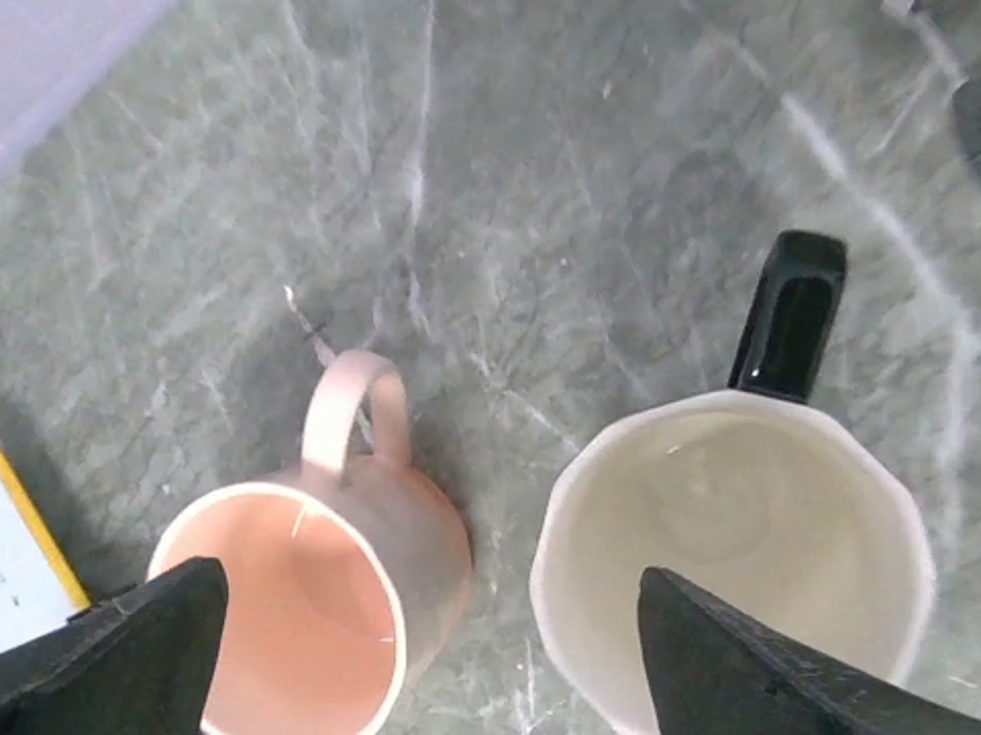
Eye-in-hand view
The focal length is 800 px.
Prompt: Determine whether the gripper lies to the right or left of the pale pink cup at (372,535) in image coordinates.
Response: Right

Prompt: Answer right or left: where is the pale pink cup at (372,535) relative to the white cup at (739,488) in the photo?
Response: Left

